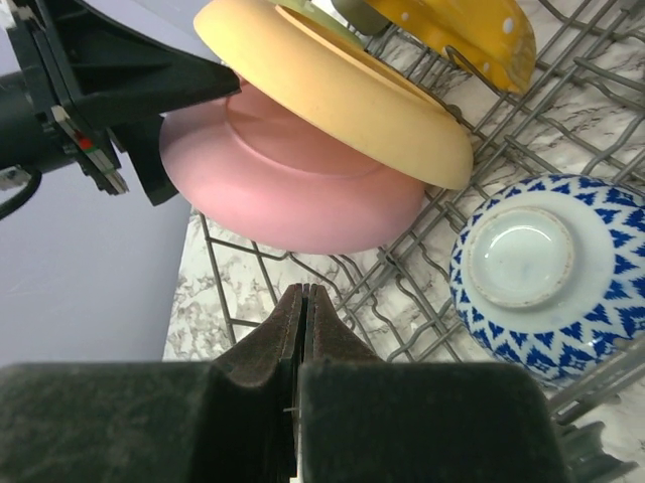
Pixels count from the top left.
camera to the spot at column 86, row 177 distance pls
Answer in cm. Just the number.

63.9

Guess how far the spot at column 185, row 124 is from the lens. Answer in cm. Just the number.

23.9

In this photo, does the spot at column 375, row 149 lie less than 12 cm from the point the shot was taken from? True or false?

False.

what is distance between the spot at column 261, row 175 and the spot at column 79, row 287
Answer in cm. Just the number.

53.6

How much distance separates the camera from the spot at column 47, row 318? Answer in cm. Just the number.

58.8

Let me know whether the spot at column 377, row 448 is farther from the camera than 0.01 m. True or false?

True.

